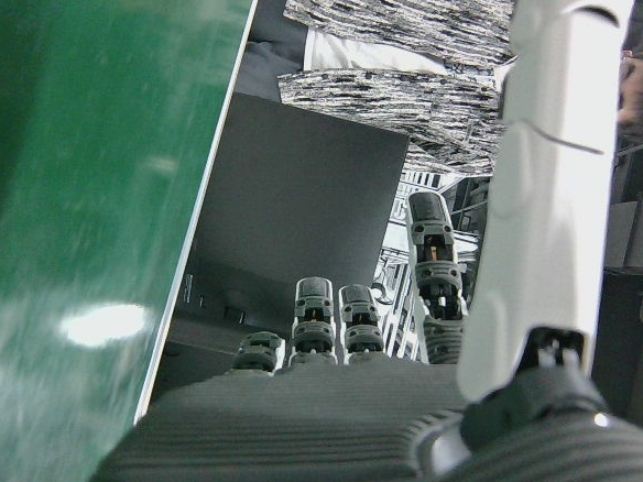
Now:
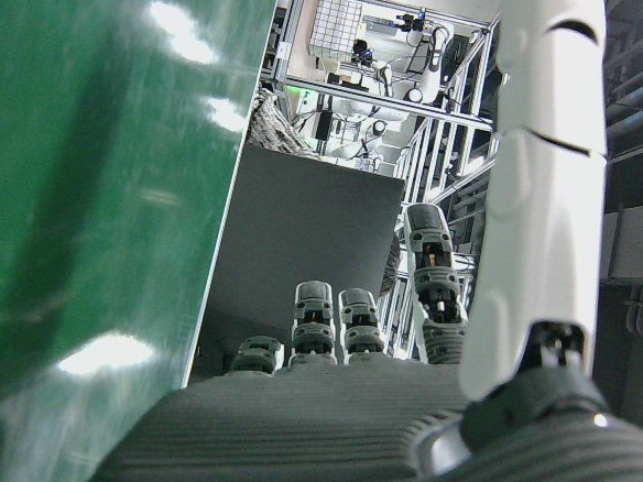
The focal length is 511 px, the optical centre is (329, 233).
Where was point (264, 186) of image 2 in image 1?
[267, 138]
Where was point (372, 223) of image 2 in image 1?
[374, 179]
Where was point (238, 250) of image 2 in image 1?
[240, 202]
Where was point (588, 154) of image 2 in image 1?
moved
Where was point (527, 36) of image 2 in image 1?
moved
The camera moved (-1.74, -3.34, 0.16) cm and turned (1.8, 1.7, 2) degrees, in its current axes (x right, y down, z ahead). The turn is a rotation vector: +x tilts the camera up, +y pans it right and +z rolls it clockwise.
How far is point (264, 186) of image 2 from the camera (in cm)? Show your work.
In image 1: (267, 138)
Lens distortion: small
Corrected for the turn = (267, 138) rotated by (-1.8, -1.7, -2) degrees = (249, 157)
Shift in y = 157 - 186 = -29 px
Pixels from centre = 157 - 233 = -76 px
Depth = (focal length * move down - pixels from centre * move ahead) / shift = (511 * (-3.34) - (-76) * 0.16) / (-29) = (-1706.74 - (-12.16)) / (-29) = -1694.58 / (-29) = 58.4 cm
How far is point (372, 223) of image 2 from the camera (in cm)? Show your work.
In image 1: (374, 179)
Lens distortion: small
Corrected for the turn = (374, 179) rotated by (-1.8, -1.7, -2) degrees = (357, 194)
Shift in y = 194 - 223 = -29 px
Pixels from centre = 194 - 233 = -39 px
Depth = (focal length * move down - pixels from centre * move ahead) / shift = (511 * (-3.34) - (-39) * 0.16) / (-29) = (-1706.74 - (-6.24)) / (-29) = -1700.5 / (-29) = 58.6 cm
